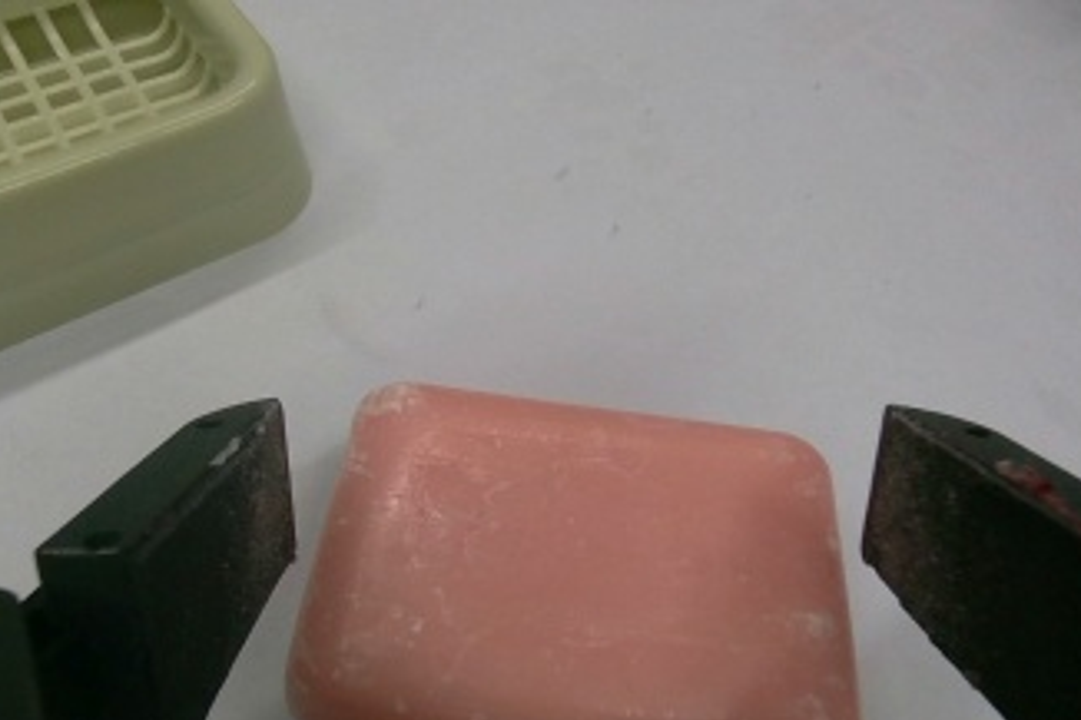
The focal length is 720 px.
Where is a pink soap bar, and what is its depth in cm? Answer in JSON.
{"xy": [572, 618], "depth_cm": 8.6}
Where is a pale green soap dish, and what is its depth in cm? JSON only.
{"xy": [41, 214], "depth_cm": 13.3}
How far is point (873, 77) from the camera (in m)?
0.214
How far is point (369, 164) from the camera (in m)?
0.182
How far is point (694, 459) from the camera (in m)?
0.097
